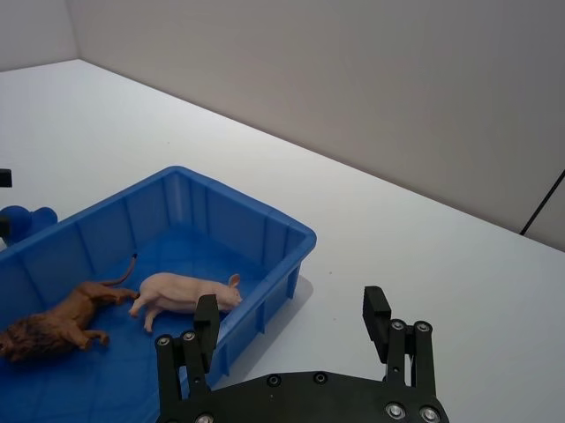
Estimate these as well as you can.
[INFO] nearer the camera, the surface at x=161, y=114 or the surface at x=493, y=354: the surface at x=493, y=354
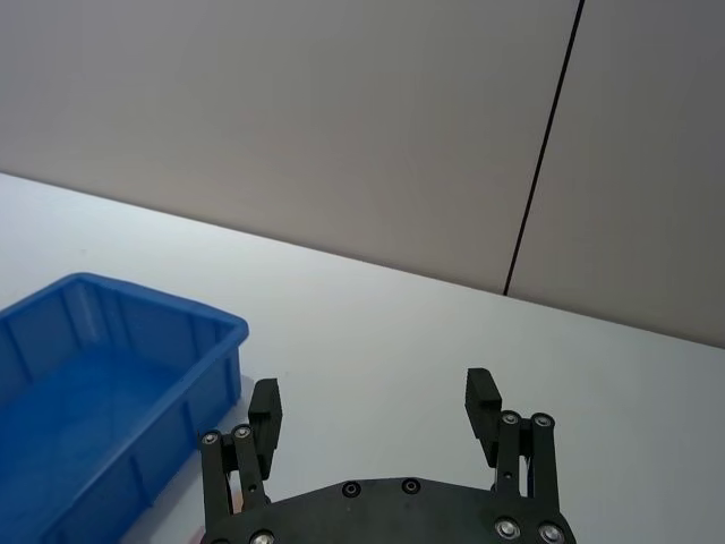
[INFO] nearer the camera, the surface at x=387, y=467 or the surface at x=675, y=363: the surface at x=387, y=467
